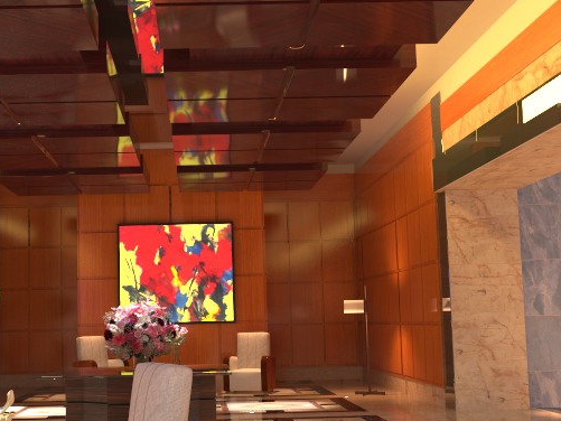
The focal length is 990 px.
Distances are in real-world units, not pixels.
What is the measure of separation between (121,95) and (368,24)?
358cm

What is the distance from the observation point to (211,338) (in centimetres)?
1686

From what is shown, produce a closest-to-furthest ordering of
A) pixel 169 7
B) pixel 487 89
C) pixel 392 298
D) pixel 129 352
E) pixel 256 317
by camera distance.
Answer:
pixel 169 7 < pixel 129 352 < pixel 487 89 < pixel 392 298 < pixel 256 317

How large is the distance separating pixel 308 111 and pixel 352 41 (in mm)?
2537

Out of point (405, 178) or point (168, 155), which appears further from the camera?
point (168, 155)

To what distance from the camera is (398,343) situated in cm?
1556

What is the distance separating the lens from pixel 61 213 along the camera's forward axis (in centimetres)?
1907

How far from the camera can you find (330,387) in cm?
1686

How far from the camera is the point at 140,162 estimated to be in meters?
14.1

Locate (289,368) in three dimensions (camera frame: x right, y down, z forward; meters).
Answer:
(0.16, 3.05, 19.13)

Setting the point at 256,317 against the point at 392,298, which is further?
the point at 256,317

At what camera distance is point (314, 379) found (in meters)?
19.2

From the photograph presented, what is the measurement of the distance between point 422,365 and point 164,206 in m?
5.53

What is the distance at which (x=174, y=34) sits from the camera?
730 cm

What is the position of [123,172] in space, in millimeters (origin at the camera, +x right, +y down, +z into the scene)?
(-2239, -536, 14047)

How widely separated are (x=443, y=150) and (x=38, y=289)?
9415 mm

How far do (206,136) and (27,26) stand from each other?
14.9 feet

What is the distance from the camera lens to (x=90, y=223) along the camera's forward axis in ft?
55.5

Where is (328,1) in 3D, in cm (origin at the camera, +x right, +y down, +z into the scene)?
(32, -141, 674)

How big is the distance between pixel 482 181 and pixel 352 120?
180 cm

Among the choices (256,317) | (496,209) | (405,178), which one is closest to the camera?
(496,209)

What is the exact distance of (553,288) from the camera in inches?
503

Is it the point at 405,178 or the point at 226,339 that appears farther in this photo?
the point at 226,339
